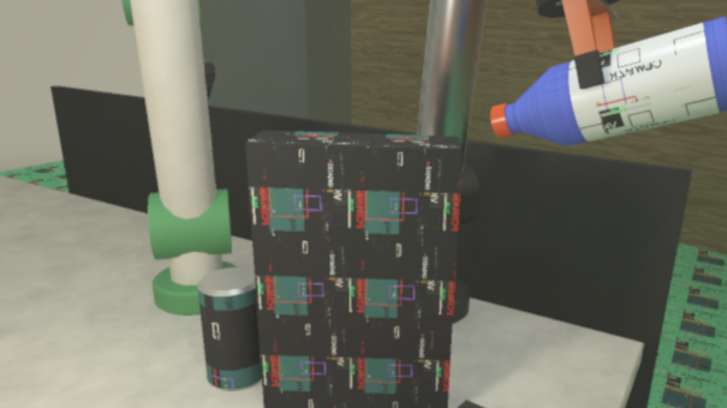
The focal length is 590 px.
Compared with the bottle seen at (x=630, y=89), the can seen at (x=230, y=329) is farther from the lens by 19.5 centimeters.
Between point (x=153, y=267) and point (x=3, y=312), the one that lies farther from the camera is point (x=153, y=267).
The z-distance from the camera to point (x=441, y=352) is 58.1 centimeters.
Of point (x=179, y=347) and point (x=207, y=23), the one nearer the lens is point (x=179, y=347).
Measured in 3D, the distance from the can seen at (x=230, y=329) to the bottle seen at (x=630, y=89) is 44.9 centimeters.
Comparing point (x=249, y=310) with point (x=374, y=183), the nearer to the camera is point (x=374, y=183).
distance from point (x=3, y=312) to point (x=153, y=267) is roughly 20.9 centimeters
